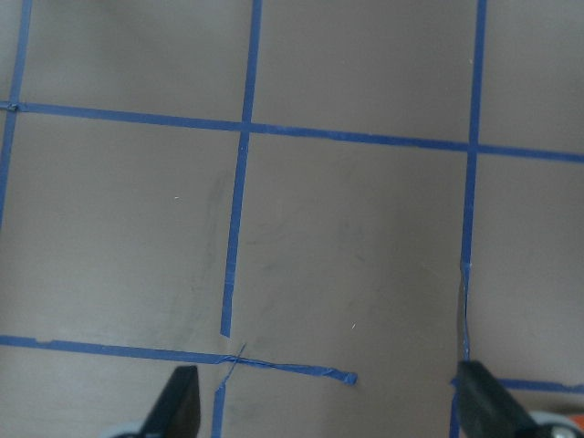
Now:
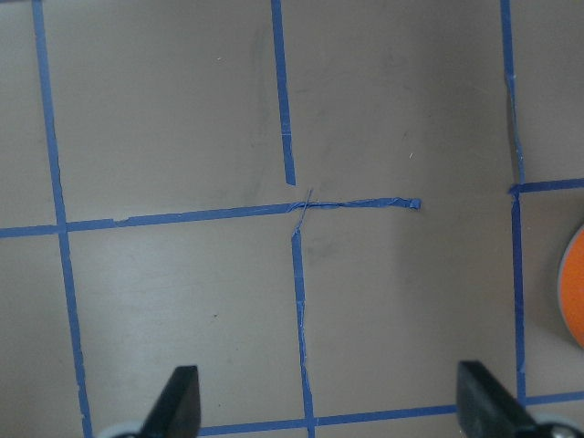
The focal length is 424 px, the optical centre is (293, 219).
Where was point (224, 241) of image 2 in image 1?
[144, 382]
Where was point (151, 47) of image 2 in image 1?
[112, 176]
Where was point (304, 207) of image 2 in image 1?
[234, 362]
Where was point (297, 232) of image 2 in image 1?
[222, 387]
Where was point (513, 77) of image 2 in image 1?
[469, 265]
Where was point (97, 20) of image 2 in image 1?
[64, 141]
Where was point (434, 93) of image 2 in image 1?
[386, 268]
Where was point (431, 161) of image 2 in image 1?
[373, 337]
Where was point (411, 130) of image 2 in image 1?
[357, 302]
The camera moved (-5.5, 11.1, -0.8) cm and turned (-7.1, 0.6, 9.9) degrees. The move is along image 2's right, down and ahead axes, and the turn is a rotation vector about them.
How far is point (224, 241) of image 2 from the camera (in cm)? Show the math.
Same point in image 1: (144, 382)
Lens distortion: small
With the camera's turn undone = (144, 382) rotated by (7.1, -0.6, -9.9) degrees = (170, 347)
Shift in y = 347 − 241 = 106 px
Pixels from centre = 347 − 219 = 128 px
Depth = (focal length × move down − pixels from centre × move ahead) ÷ shift = (424 × 11.1 − 128 × (-0.8)) ÷ 106 = (4706.4 − (-102.4)) ÷ 106 = 4808.8 ÷ 106 = 45.4 cm
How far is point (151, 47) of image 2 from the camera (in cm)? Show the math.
Same point in image 1: (112, 176)
Lens distortion: small
With the camera's turn undone = (112, 176) rotated by (7.1, -0.6, -9.9) degrees = (94, 155)
Shift in y = 155 − 47 = 108 px
Pixels from centre = 155 − 219 = -64 px
Depth = (focal length × move down − pixels from centre × move ahead) ÷ shift = (424 × 11.1 − (-64) × (-0.8)) ÷ 108 = (4706.4 − 51.2) ÷ 108 = 4655.2 ÷ 108 = 43.1 cm
